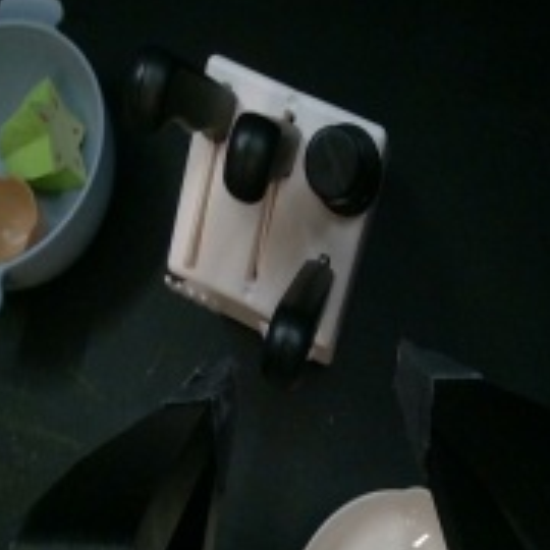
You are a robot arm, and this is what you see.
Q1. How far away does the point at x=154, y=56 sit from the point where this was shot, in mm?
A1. about 139 millimetres

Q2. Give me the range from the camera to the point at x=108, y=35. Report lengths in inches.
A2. about 14.3 inches

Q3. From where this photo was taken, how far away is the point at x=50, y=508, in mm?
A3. about 76 millimetres

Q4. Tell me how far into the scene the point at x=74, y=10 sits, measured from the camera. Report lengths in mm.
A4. about 369 millimetres

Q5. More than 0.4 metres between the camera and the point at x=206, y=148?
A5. nope

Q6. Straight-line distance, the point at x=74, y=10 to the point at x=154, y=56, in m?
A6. about 0.276 metres

